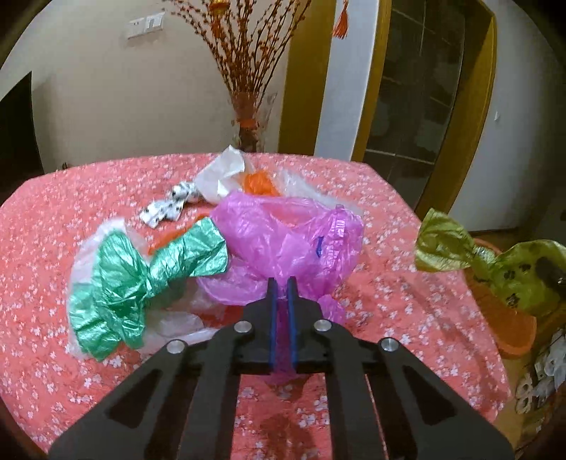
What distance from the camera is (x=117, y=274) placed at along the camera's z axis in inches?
4.64

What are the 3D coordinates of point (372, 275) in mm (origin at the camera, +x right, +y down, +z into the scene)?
(103, 50, 228)

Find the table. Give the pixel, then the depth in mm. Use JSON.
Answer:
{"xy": [407, 304], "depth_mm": 199}

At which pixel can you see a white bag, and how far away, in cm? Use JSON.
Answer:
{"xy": [223, 173], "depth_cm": 25.6}

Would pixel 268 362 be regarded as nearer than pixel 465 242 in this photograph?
Yes

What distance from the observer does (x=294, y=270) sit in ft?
0.426

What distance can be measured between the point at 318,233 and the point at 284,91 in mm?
805

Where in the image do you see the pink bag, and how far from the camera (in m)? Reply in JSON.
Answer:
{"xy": [283, 234], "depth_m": 0.148}

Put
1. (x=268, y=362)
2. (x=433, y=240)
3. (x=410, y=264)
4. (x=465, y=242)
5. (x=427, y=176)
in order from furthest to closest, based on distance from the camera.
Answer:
(x=427, y=176), (x=410, y=264), (x=433, y=240), (x=465, y=242), (x=268, y=362)

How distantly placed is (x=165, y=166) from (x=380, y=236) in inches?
16.41

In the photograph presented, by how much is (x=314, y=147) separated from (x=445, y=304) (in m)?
0.847

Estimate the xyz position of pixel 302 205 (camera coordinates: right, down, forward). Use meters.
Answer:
(0.016, -0.020, 0.168)

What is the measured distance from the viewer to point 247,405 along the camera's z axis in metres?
0.117

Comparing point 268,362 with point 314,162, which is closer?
point 268,362

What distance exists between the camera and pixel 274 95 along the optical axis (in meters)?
0.490

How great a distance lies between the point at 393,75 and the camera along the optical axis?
3.061 feet

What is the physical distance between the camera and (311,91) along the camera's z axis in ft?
2.425

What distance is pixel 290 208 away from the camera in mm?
167

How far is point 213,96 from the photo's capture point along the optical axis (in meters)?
0.716

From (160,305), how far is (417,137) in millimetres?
1697

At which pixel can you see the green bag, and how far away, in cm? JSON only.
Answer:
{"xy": [142, 280], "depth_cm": 12.0}
